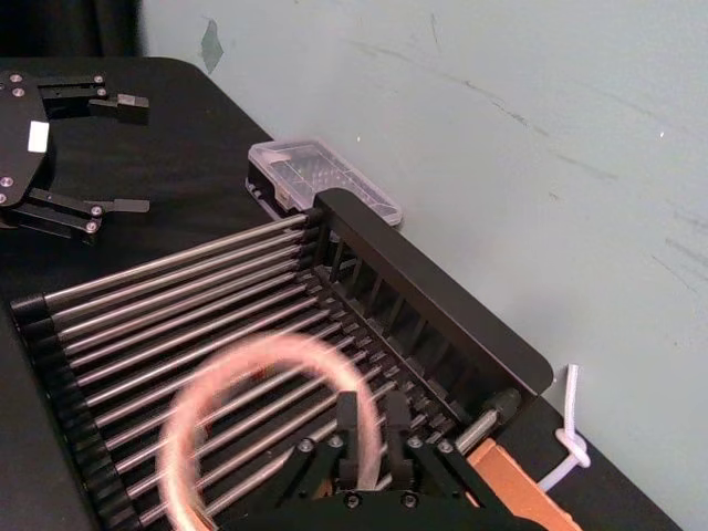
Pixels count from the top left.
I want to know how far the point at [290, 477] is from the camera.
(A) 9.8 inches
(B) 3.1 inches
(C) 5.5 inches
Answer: (C) 5.5 inches
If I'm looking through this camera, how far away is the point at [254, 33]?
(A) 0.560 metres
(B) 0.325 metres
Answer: (A) 0.560 metres
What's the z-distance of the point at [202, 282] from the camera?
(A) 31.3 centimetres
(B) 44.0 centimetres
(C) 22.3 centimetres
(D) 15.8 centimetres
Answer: (A) 31.3 centimetres
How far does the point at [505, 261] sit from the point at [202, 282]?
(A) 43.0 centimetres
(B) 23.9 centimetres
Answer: (B) 23.9 centimetres
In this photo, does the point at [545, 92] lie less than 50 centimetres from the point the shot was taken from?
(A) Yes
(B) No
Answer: (A) Yes
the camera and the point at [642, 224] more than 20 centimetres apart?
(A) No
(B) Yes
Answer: (B) Yes
